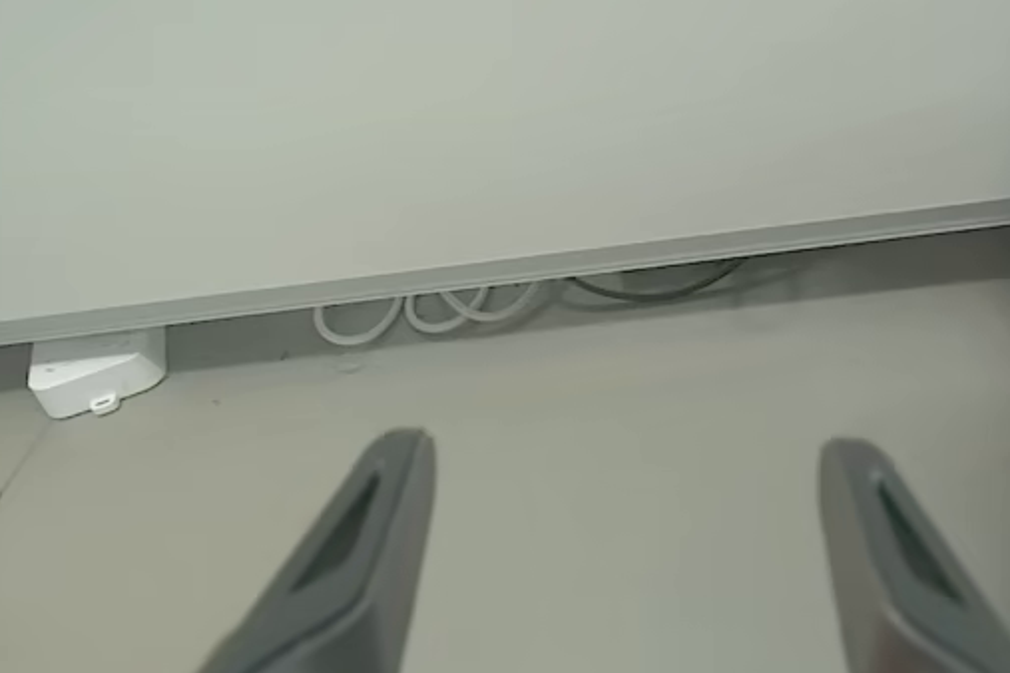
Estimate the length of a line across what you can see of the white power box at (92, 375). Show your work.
True size ≈ 10.0 cm
Edge pixels: (28, 383), (166, 366)
Size in pixels = sqrt((166 - 28)^2 + (383 - 366)^2) = 139 px
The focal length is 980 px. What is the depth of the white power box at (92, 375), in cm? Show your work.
Depth = focal length * true size / size in pixels = 980 * 10.0 / 139 = 70.5 cm
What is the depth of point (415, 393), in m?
0.701
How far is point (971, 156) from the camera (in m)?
0.601
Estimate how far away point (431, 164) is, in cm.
60.6
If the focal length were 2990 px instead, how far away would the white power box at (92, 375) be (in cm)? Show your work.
Depth = focal length * true size / size in pixels = 2990 * 10.0 / 139 = 215.1 cm
